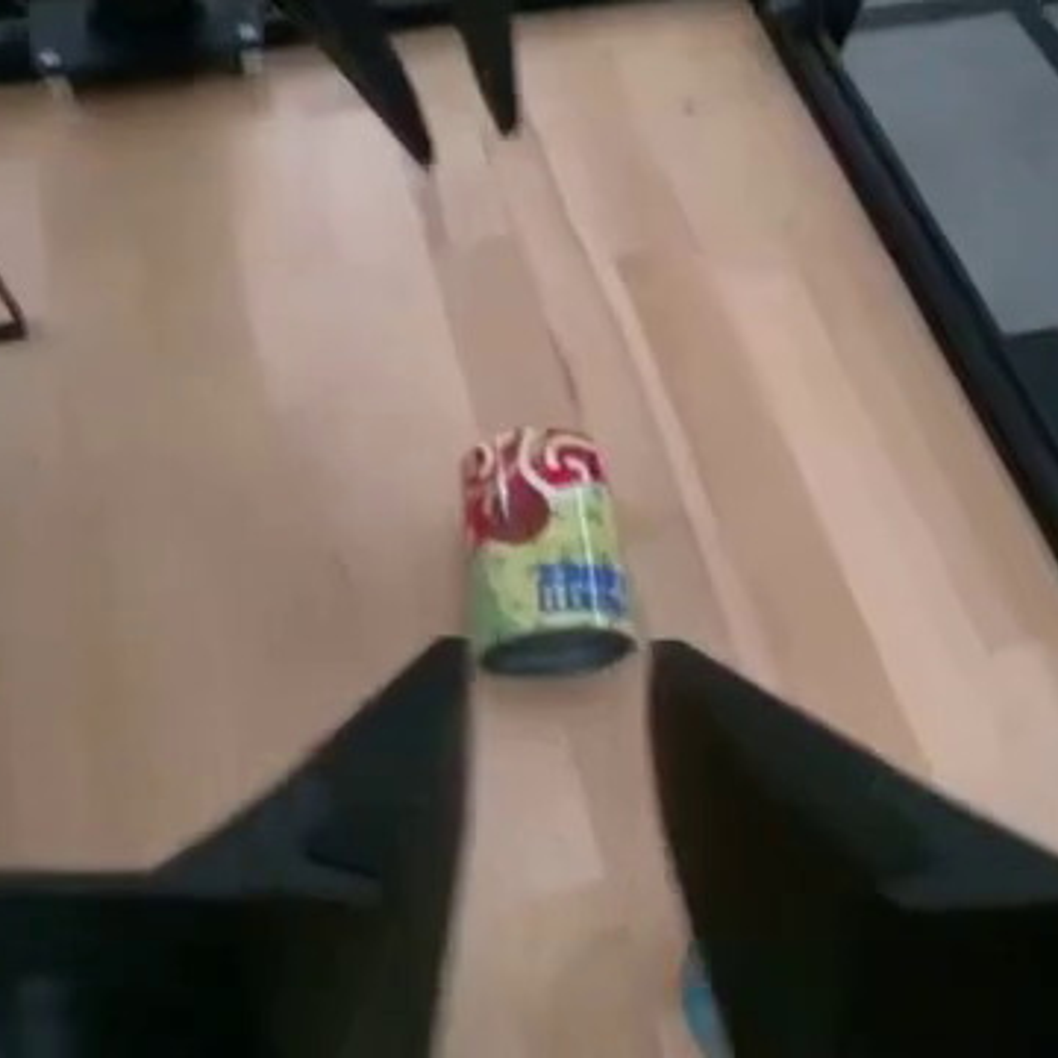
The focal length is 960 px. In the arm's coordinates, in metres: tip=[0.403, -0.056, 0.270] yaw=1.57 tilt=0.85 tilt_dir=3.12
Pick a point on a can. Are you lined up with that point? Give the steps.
Can: at (551, 598)
Going straight down, the gripper lands at: (487, 933)
Error right in the picture ≈ 0.021 m
Error up in the picture ≈ 0.108 m
Picture right, in the arm's axes = (cos(yaw), sin(yaw)) = (cos(1.57), sin(1.57)) = (0.001, 1.000)
Picture up, in the arm's axes = (-sin(yaw), cos(yaw)) = (-1.000, 0.001)
Move = error right * picture right + error up * picture up = 0.021 * (0.001, 1.000) + 0.108 * (-1.000, 0.001) = (-0.108, 0.021) m
Target = tip + move = (0.403, -0.056) + (-0.108, 0.021) = (0.295, -0.035) m
Length of the move = sqrt((-0.108)^2 + 0.021^2) = 0.110 m
Lined up (within 0.02 m)? 0.110 >= 0.02, so no
